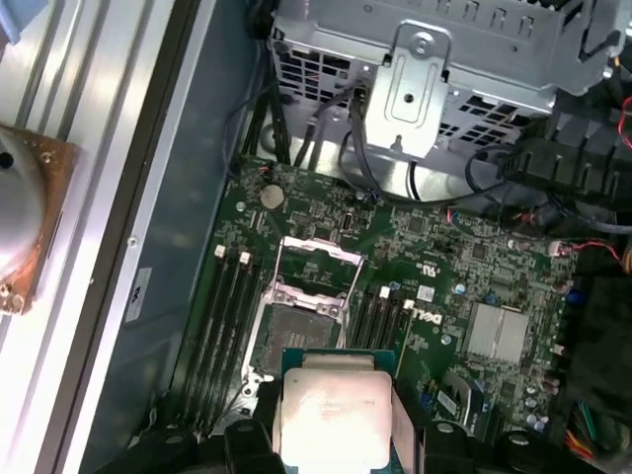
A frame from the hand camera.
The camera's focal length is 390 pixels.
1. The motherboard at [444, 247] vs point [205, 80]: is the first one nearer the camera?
no
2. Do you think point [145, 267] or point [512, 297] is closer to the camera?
point [145, 267]
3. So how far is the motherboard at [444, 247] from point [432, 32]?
161 mm
